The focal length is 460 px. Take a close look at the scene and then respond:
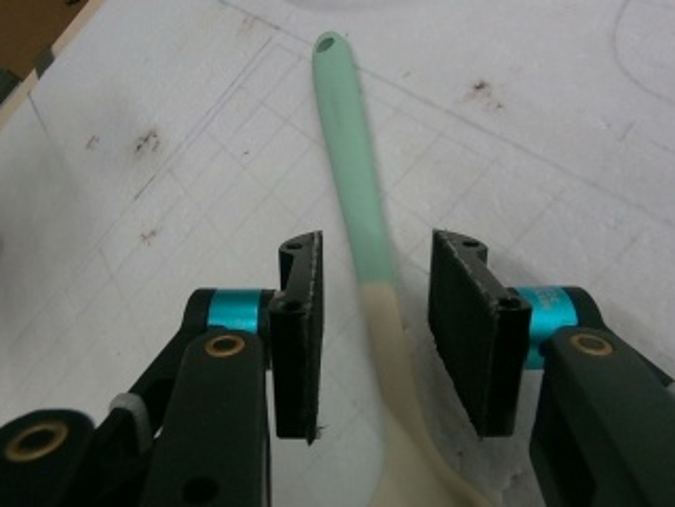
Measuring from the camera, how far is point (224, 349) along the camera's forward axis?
7.2 centimetres

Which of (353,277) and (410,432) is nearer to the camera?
(410,432)

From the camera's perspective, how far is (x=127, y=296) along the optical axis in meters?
0.180

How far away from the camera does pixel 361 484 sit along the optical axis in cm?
10.8

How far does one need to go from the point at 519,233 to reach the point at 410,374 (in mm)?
43

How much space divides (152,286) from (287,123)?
0.080 metres

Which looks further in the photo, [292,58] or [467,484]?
[292,58]

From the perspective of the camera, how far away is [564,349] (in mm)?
66

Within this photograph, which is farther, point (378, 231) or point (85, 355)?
point (85, 355)

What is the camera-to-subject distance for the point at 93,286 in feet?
0.636

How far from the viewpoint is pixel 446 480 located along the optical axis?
9.9 cm

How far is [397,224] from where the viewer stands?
0.130 metres

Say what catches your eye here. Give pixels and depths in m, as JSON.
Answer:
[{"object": "spatula", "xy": [363, 263], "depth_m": 0.131}]

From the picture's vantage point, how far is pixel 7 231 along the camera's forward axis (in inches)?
10.22

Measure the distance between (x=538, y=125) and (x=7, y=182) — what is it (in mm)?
310

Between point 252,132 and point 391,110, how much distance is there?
60 millimetres

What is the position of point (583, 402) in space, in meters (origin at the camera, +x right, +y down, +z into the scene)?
(0.031, 0.019, 0.057)

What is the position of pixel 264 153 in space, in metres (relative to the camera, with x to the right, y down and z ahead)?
(-0.027, -0.037, 0.171)
